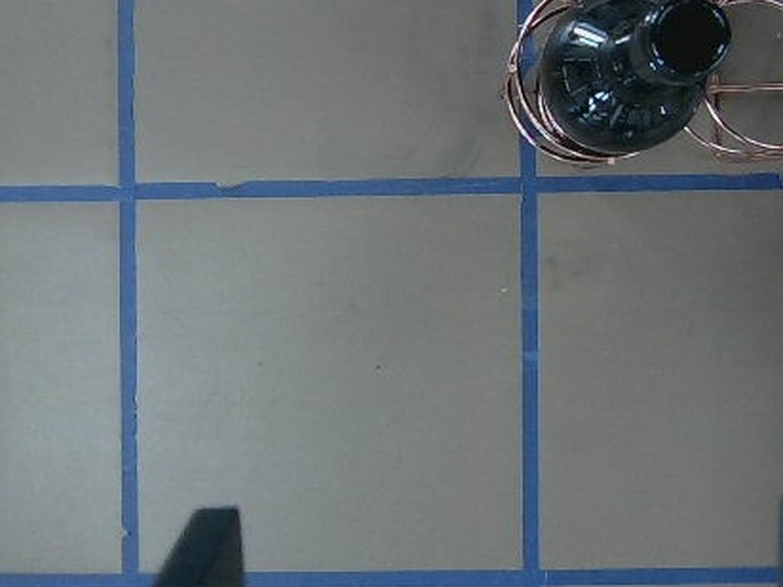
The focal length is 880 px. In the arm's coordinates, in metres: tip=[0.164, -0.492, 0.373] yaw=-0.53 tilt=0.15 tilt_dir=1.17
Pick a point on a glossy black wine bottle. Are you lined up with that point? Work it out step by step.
Glossy black wine bottle: at (631, 54)
Spot straight below the gripper: (474, 322)
Error right in the image ≈ 0.053 m
Error up in the image ≈ 0.113 m
Image right, in the arm's axes = (cos(yaw), sin(yaw)) = (cos(-0.53), sin(-0.53)) = (0.863, -0.506)
Image up, in the arm's axes = (-sin(yaw), cos(yaw)) = (0.506, 0.863)
Move = error right * image right + error up * image up = 0.053 * (0.863, -0.506) + 0.113 * (0.506, 0.863) = (0.103, 0.071) m
Target = tip + move = (0.164, -0.492) + (0.103, 0.071) = (0.267, -0.421) m
Length of the move = sqrt(0.103^2 + 0.071^2) = 0.125 m
Lined up (within 0.02 m)? 0.125 >= 0.02, so no
